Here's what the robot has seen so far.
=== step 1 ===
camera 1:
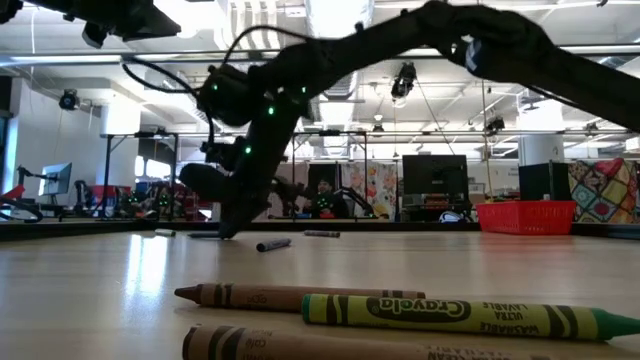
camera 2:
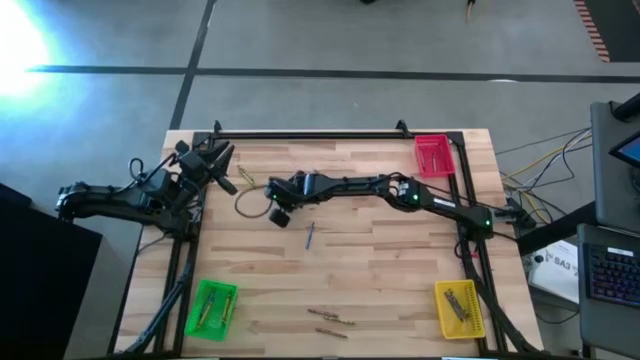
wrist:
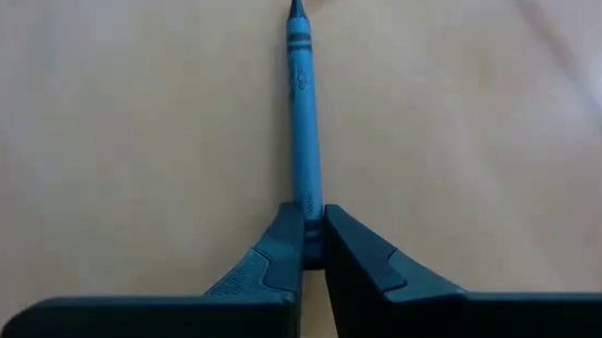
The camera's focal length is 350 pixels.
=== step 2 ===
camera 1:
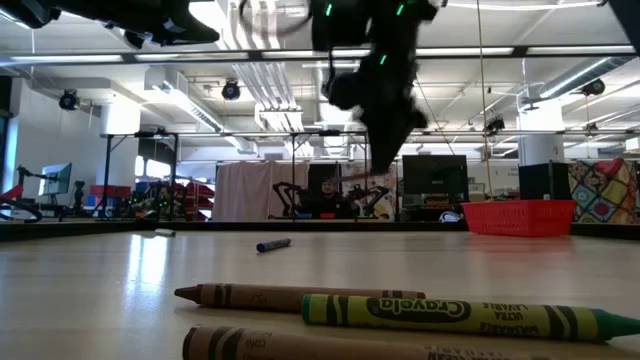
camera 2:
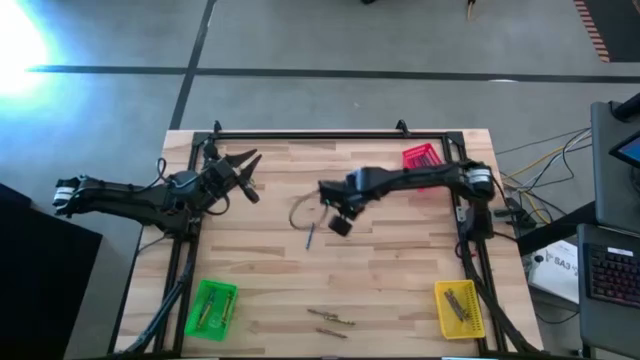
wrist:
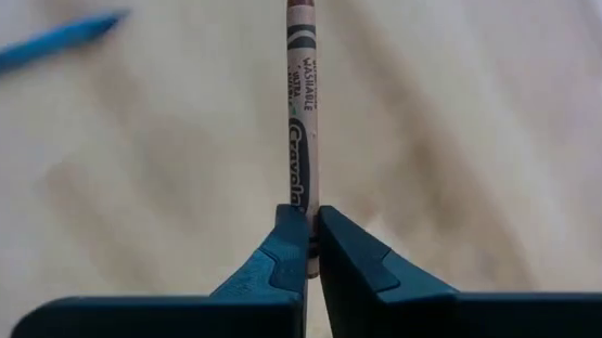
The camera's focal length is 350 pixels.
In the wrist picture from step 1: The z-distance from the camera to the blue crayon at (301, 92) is 0.096 m.
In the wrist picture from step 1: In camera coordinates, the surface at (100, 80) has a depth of 0.098 m.
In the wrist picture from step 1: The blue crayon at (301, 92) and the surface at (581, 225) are 0.090 m apart.
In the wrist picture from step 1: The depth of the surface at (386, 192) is 0.101 m.
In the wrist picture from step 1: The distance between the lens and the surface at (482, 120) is 0.107 m.
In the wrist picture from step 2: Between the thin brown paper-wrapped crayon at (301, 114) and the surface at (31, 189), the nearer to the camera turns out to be the thin brown paper-wrapped crayon at (301, 114).
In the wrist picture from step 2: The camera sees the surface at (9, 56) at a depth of 0.155 m.
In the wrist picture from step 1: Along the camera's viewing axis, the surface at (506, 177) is 0.105 m out.
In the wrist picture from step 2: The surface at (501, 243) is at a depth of 0.202 m.
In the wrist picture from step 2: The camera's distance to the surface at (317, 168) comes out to 0.103 m.
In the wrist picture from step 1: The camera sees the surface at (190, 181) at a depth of 0.096 m.
